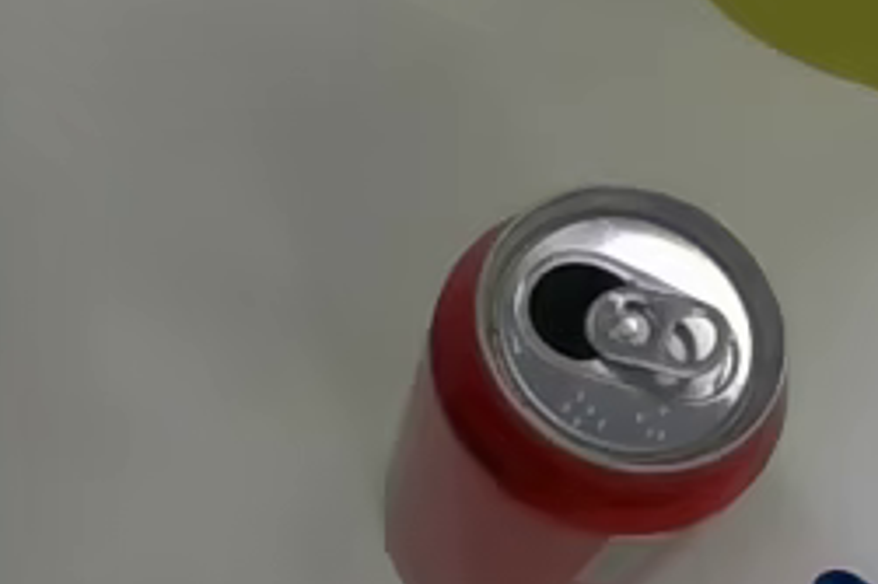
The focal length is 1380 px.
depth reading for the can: 22.8 cm
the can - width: 5.8 cm
